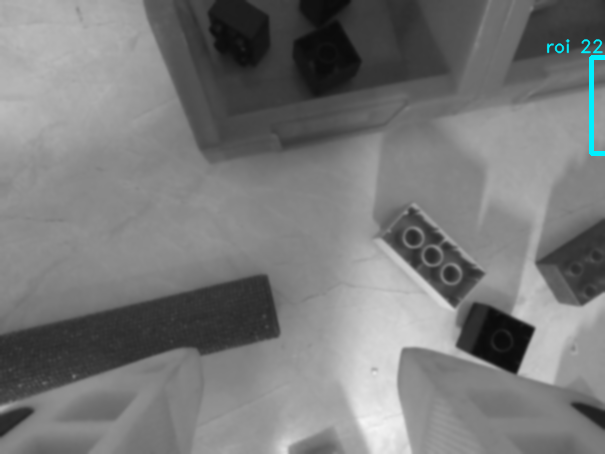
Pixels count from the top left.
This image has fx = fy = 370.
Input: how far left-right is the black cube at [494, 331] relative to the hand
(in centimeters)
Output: right 11.9
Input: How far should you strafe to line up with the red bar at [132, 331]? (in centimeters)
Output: left 9.0
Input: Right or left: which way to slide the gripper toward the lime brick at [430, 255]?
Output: right
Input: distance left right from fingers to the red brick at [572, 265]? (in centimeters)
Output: right 17.0
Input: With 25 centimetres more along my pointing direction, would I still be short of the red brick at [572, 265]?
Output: No
